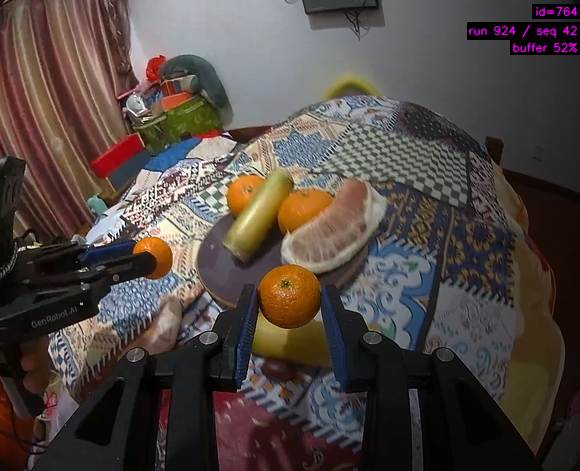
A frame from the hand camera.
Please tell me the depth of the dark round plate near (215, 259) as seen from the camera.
Approx. 27.5 cm.

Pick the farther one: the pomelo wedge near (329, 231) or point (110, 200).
Point (110, 200).

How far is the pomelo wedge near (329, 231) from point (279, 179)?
Approx. 9.1 cm.

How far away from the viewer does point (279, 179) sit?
Approx. 27.4 cm.

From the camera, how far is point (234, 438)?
Approx. 13.1 cm.

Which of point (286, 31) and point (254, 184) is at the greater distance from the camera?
Point (286, 31).

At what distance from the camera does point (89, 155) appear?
Approx. 130.1 cm.

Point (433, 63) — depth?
Approx. 87.8 cm.

